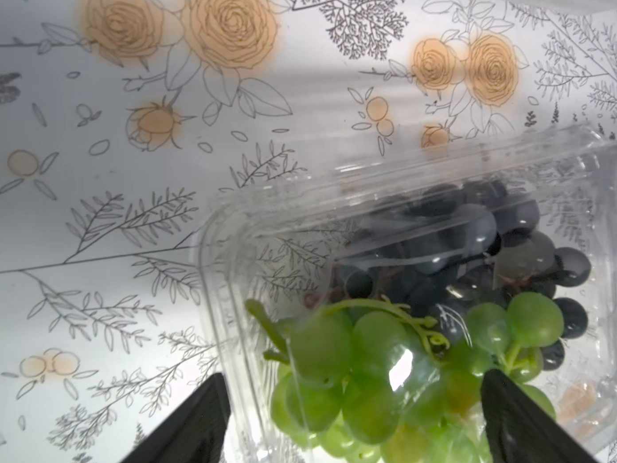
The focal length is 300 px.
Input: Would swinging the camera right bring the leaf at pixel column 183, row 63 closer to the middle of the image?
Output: No
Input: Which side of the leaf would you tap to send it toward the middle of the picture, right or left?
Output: Left
